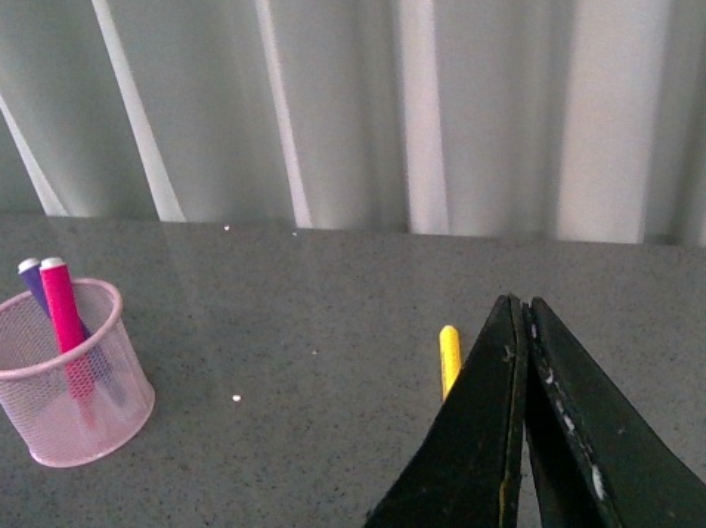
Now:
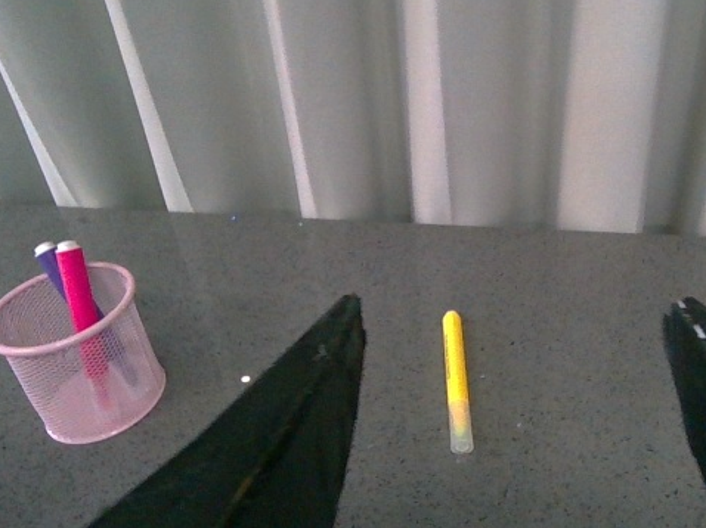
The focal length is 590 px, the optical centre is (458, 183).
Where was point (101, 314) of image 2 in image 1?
[87, 333]
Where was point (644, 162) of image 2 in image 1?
[645, 172]
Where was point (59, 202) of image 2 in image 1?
[49, 212]
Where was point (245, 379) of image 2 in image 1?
[237, 398]
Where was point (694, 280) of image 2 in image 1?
[697, 293]
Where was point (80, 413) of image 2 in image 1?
[65, 436]
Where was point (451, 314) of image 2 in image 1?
[448, 329]
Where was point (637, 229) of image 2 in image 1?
[638, 239]
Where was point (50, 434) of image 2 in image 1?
[34, 457]
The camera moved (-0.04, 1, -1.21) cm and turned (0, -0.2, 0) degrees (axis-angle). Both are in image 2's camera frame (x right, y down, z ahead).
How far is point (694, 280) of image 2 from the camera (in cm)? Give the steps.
In image 1: (697, 293)
Lens distortion: small
Without the rotation = (697, 293) rotated by (0, 0.2, 0) degrees = (699, 293)
Parallax in y = 293 - 280 = 13 px
Pixels from centre = 293 - 183 = 110 px
Depth = (focal length · move down - pixels from centre · move ahead) / parallax = (590 · 1 - 110 · (-1.21)) / 13 = (590 - (-133.1)) / 13 = 723.1 / 13 = 55.6 cm
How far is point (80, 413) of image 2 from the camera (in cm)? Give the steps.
In image 1: (65, 436)
Lens distortion: small
Without the rotation = (65, 436) rotated by (0, 0.2, 0) degrees = (68, 435)
Parallax in y = 435 - 413 = 22 px
Pixels from centre = 435 - 183 = 252 px
Depth = (focal length · move down - pixels from centre · move ahead) / parallax = (590 · 1 - 252 · (-1.21)) / 22 = (590 - (-304.92)) / 22 = 894.92 / 22 = 40.7 cm
